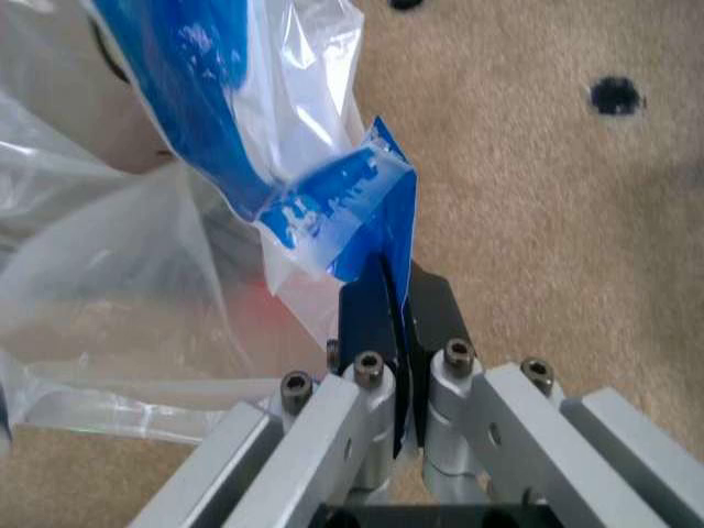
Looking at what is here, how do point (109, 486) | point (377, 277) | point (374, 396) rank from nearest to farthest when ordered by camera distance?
point (374, 396)
point (377, 277)
point (109, 486)

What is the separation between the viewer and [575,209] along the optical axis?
40.4cm

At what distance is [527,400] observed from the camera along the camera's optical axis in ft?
0.235

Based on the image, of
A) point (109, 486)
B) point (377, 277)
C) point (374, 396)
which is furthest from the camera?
point (109, 486)

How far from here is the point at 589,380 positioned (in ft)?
1.198

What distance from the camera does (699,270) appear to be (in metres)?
0.376

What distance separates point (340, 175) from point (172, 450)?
0.368 meters

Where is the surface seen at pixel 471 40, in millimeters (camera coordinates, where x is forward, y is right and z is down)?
(463, 160, -221)

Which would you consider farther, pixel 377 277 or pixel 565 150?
pixel 565 150

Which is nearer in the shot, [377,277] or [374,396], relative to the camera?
[374,396]

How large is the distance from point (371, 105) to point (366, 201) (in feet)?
1.198

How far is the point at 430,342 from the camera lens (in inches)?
3.68

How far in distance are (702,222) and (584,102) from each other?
0.516ft

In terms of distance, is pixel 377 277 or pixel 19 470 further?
pixel 19 470

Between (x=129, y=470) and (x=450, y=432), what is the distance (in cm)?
42.6

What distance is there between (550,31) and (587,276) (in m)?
0.243

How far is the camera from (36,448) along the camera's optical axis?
15.93 inches

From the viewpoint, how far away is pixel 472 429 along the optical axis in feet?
0.274

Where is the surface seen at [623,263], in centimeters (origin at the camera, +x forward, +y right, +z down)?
(38.6, 30.1, -0.2)

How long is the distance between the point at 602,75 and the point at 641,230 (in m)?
0.153

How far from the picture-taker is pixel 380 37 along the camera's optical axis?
18.86 inches

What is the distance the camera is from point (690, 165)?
40.1 centimetres

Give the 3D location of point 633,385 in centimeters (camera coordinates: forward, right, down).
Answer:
(36.0, 29.0, 9.1)
